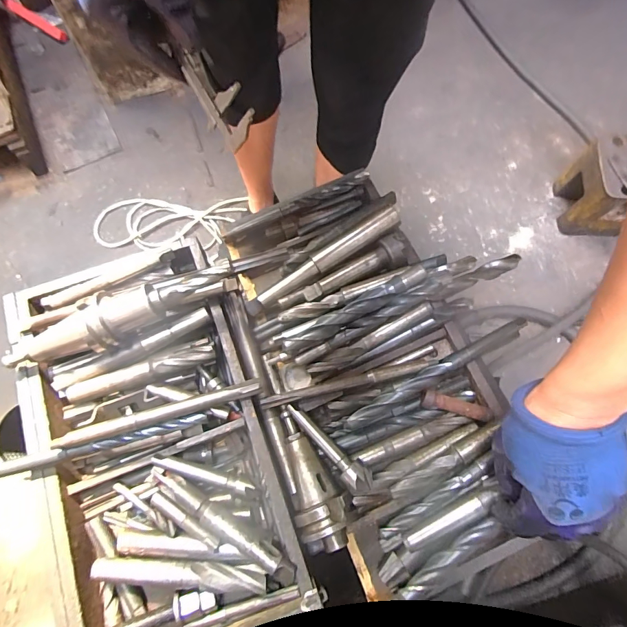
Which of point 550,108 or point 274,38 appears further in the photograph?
point 550,108

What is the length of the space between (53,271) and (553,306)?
1.229 m

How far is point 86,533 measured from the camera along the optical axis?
0.388m

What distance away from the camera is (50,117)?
1059mm

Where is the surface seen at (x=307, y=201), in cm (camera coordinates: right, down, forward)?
(-0.8, -14.8, 50.3)

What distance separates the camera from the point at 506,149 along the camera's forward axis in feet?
3.459

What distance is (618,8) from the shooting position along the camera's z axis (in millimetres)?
1242

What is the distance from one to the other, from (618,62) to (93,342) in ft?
5.345

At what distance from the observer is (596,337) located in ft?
0.808

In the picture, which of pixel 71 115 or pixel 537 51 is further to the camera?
pixel 537 51

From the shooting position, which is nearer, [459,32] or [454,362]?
[454,362]

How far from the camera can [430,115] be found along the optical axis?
1.077 m

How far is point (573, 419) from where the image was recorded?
269 millimetres

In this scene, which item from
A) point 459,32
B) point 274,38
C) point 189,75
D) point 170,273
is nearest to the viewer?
point 189,75

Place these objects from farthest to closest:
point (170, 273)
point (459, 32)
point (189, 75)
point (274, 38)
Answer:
point (459, 32) > point (274, 38) > point (170, 273) > point (189, 75)

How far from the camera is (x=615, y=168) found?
836 mm

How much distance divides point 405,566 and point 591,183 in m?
0.911

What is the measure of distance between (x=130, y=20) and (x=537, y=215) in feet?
3.278

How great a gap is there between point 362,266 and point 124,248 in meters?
0.756

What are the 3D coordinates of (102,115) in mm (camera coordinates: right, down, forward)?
(-590, -556, 1068)

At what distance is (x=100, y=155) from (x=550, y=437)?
3.863ft

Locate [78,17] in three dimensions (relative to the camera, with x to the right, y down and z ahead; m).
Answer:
(-0.538, -0.676, 0.871)

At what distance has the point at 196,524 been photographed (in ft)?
1.237
